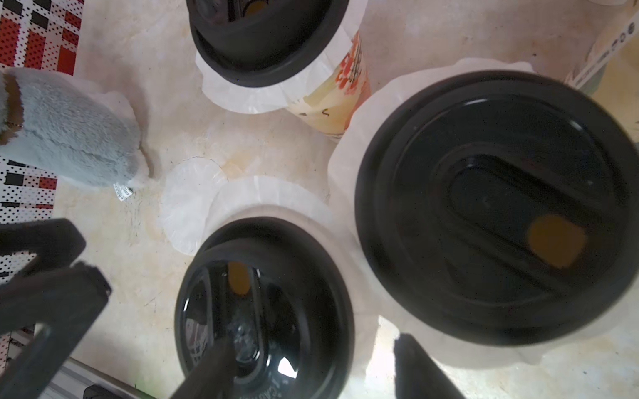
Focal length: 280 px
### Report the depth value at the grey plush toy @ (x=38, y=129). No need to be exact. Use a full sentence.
From the viewpoint of this photo, the grey plush toy @ (x=38, y=129) is 0.31 m away.

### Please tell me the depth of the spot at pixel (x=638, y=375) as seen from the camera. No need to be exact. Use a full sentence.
From the lens, the spot at pixel (x=638, y=375) is about 0.22 m away.

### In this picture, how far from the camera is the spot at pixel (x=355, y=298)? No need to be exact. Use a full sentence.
Looking through the camera, the spot at pixel (x=355, y=298) is about 0.12 m away.

